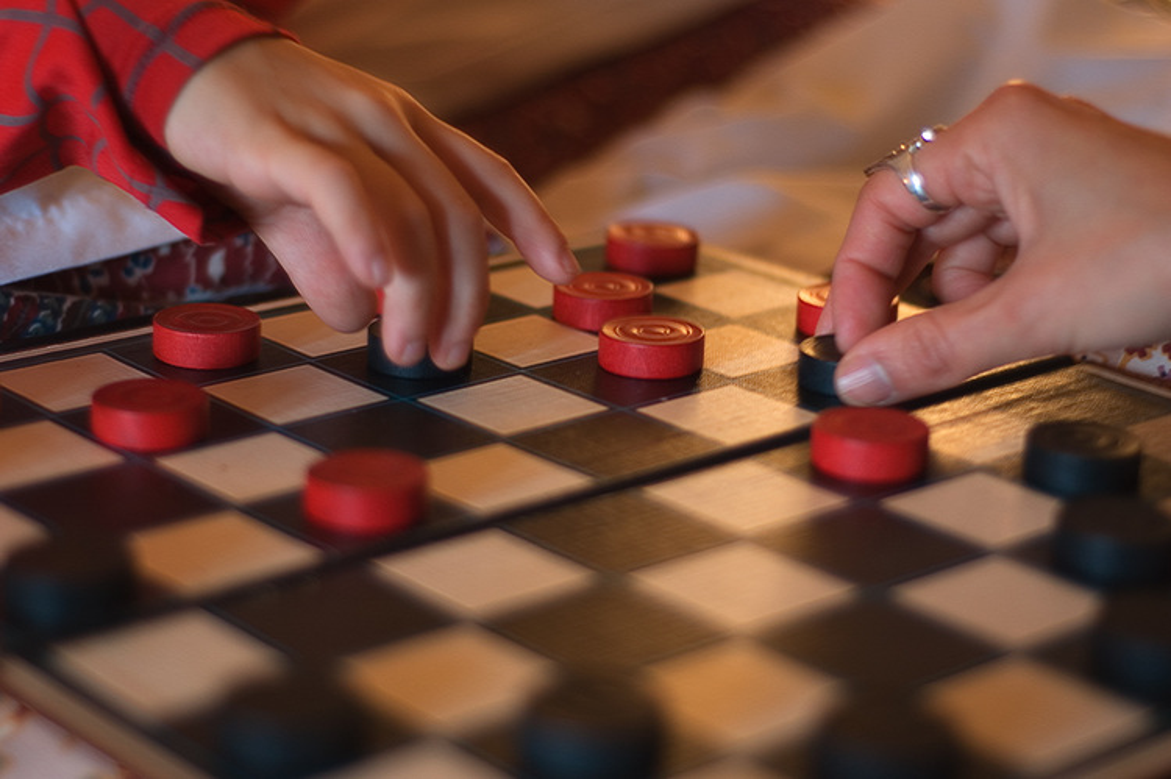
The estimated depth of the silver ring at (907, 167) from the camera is 618 millimeters.
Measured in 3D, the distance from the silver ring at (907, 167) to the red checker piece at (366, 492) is 211 millimeters.
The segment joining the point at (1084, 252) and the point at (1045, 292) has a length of 15 millimeters.
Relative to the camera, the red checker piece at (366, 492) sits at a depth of 497 millimeters.
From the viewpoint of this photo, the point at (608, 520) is 513 millimeters away.
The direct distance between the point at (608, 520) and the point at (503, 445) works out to 55 millimeters.
